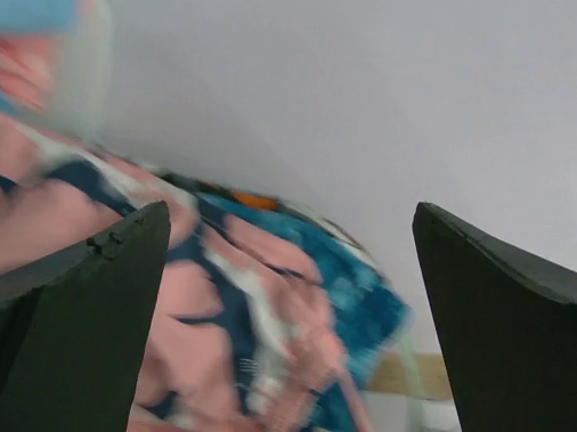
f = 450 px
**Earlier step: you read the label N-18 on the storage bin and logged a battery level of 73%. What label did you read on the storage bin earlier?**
The label on the storage bin was N-18.

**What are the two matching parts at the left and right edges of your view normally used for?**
They are gripper jaws, used for grasping and holding objects.

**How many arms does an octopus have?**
An octopus has eight arms.

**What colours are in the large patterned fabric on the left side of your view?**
Pink, navy and white

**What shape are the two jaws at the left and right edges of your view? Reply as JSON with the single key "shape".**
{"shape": "angular with pointed upper corners"}

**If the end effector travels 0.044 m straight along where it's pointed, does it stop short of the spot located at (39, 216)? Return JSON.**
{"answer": true}

